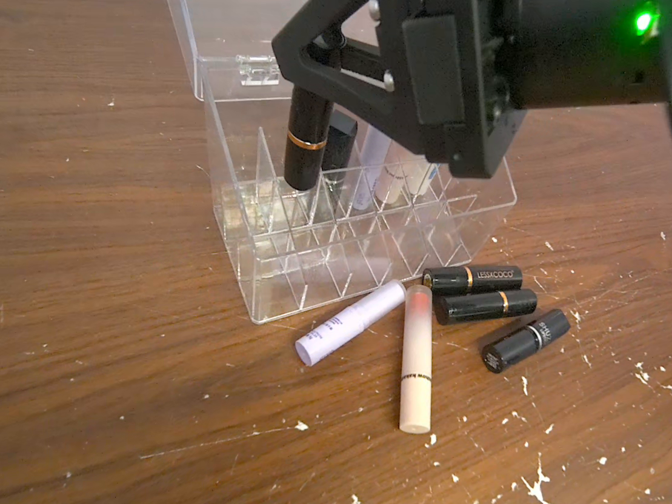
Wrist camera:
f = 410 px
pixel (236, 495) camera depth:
209mm
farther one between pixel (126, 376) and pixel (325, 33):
Pixel (126, 376)
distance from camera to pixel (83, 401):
223mm
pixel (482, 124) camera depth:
116mm
